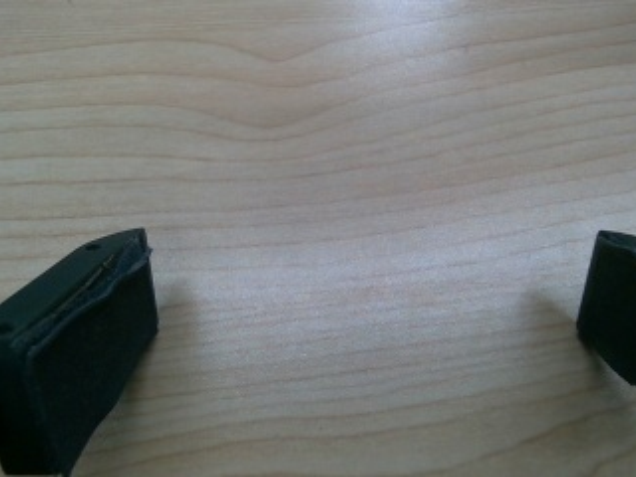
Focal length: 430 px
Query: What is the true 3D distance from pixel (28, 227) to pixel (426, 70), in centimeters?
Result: Somewhere around 11.5 centimeters.
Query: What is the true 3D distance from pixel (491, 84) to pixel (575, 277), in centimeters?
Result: Somewhere around 5.9 centimeters.
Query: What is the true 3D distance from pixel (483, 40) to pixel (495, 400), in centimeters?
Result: Somewhere around 10.4 centimeters.
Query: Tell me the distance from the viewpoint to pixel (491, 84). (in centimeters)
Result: Looks like 12.4 centimeters.
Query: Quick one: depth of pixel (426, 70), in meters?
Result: Its depth is about 0.126 meters.
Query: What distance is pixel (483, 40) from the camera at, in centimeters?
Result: The depth is 13.0 centimeters.
